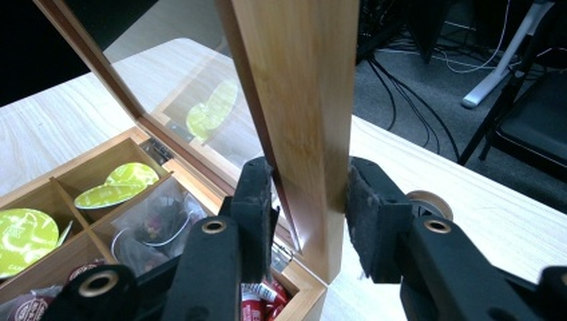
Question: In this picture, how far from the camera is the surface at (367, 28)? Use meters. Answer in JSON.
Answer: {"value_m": 1.646}

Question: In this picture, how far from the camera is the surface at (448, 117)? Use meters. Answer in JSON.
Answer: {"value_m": 1.369}

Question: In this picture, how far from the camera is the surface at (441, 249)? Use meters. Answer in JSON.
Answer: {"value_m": 0.060}

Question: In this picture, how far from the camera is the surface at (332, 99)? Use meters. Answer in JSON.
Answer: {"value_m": 0.068}

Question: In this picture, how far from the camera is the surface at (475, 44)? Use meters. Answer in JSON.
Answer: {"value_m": 1.774}

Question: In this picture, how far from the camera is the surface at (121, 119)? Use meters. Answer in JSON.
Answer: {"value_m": 0.407}

